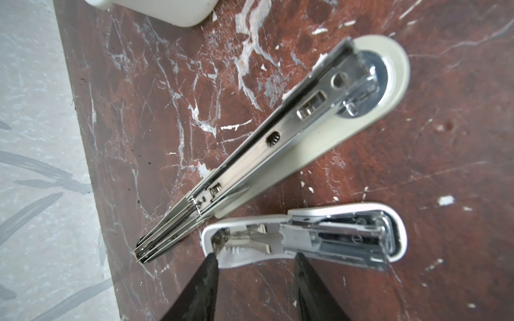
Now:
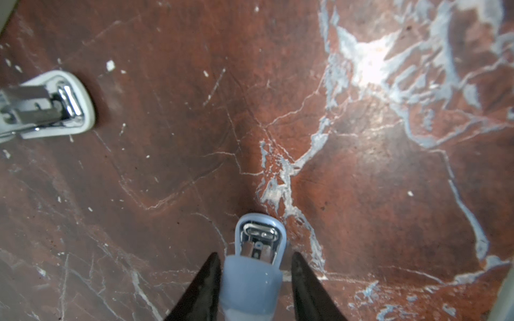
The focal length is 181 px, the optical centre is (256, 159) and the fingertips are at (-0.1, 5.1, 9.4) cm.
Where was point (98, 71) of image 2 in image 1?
[421, 203]
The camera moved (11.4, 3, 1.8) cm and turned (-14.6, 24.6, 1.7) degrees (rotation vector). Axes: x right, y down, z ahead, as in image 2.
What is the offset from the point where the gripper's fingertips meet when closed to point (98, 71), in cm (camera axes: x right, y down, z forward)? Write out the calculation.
Same point in image 1: (421, 203)
Lens distortion: small
Corrected for the turn = (421, 203) rotated by (14.6, -24.6, -1.7) degrees = (312, 148)
Parallax in x = 312 - 98 = 214 px
Pixels from centre = 312 - 256 = 56 px
Depth = (focal length × move right - pixels from centre × move ahead) / parallax = (181 × 11.4 - 56 × 1.8) / 214 = (2063.4 - 100.8) / 214 = 1962.6 / 214 = 9.2 cm
Right of the camera ≈ -8.0 cm
Down from the camera ≈ -4.2 cm
From the fingertips = (right, down, depth) - fingertips = (-8.0, -4.2, 9.2) - (-0.1, 5.1, 9.4) = (-7.9, -9.3, -0.2) cm
Would closing now pinch that exact spot? no
